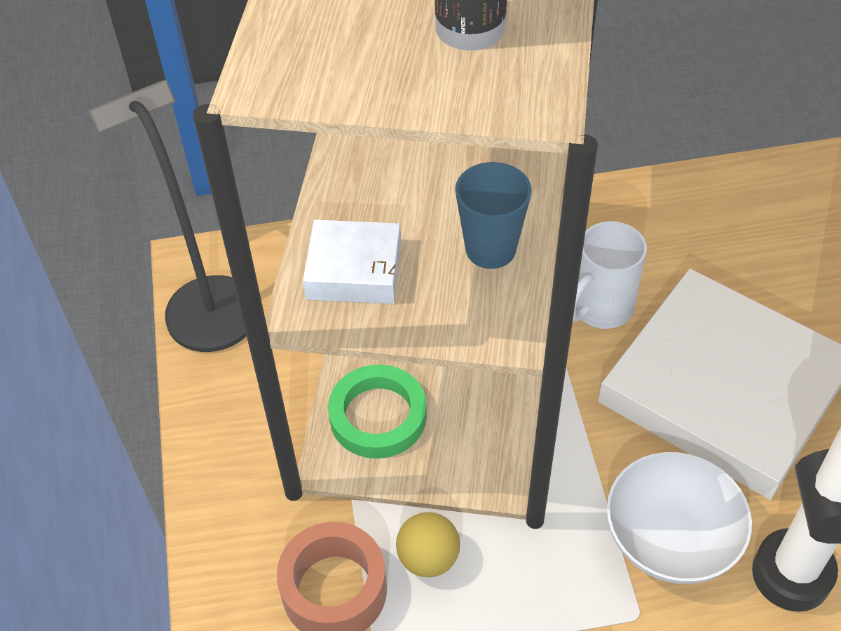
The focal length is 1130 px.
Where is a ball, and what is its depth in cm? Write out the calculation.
Position in the image: (427, 544)
Opposite edges: (427, 512), (427, 577)
Apparent span = 577 - 512 = 65 px
Physical span ~ 6.5 cm
Depth = focal length * physical span / apparent span = 1130 * 6.5 / 65 = 113.0 cm
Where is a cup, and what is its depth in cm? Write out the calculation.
Position in the image: (492, 198)
Opposite edges: (474, 263), (500, 162)
Apparent span = sqrt((500 - 474)**2 + (263 - 162)**2) = 104 px
Physical span ~ 9.7 cm
Depth = focal length * physical span / apparent span = 1130 * 9.7 / 104 = 105.4 cm
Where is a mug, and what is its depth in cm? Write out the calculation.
Position in the image: (607, 287)
Opposite edges: (603, 328), (618, 222)
Apparent span = sqrt((618 - 603)**2 + (328 - 222)**2) = 107 px
Physical span ~ 13.1 cm
Depth = focal length * physical span / apparent span = 1130 * 13.1 / 107 = 138.3 cm
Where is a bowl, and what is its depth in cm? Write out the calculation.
Position in the image: (678, 517)
Opposite edges: (607, 518), (750, 518)
Apparent span = 750 - 607 = 143 px
Physical span ~ 14.7 cm
Depth = focal length * physical span / apparent span = 1130 * 14.7 / 143 = 116.2 cm
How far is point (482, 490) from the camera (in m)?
1.238
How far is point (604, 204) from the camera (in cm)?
150.5
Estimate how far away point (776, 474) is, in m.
1.209
